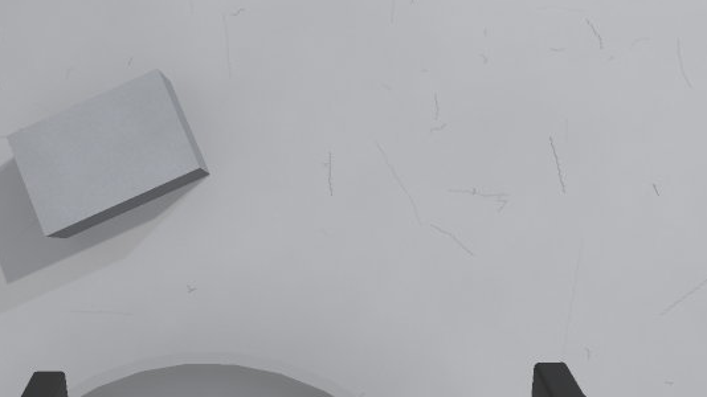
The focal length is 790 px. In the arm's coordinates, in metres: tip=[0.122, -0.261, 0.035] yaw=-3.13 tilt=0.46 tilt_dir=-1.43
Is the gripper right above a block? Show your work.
Block: pixel (107, 155)
Going straight down, the gripper lands at: (314, 346)
Gap right in the picture ≈ -0.060 m
Gap up in the picture ≈ 0.059 m
Picture right, in the arm's axes = (cos(yaw), sin(yaw)) = (cos(-3.13), sin(-3.13)) = (-1.000, -0.012)
Picture up, in the arm's axes = (-sin(yaw), cos(yaw)) = (0.012, -1.000)
Move = gap right × picture right + gap up × picture up = -0.060 × (-1.000, -0.012) + 0.059 × (0.012, -1.000) = (0.061, -0.058) m
New position = tip + move = (0.122, -0.261) + (0.061, -0.058) = (0.183, -0.319) m
Length of the move = √(0.061² + (-0.058)²) = 0.084 m
Lined up (within 0.02 m)? 0.084 ≥ 0.02, so no
